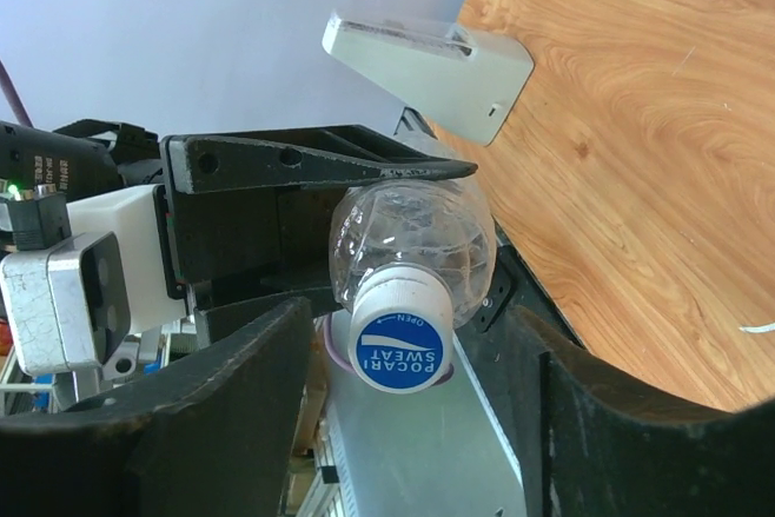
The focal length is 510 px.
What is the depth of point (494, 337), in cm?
50.4
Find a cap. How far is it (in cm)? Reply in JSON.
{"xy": [401, 316], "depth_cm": 13.9}
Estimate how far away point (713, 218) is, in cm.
32.6
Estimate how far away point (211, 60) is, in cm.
65.0
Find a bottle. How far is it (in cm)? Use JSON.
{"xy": [411, 227], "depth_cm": 18.3}
